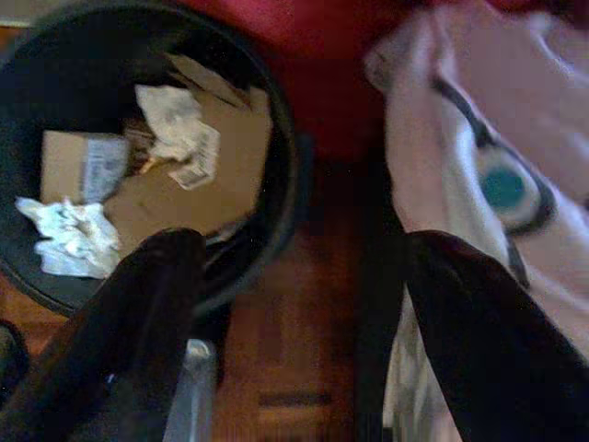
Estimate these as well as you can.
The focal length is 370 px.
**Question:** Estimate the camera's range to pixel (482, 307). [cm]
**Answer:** 6.7 centimeters

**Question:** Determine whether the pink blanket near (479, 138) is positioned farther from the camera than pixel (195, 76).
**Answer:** no

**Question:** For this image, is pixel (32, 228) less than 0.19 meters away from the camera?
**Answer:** no

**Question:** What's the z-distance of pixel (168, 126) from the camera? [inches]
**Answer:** 18.2 inches

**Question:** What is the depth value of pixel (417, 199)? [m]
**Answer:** 0.263 meters

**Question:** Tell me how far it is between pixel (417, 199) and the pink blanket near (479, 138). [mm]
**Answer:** 57 millimeters

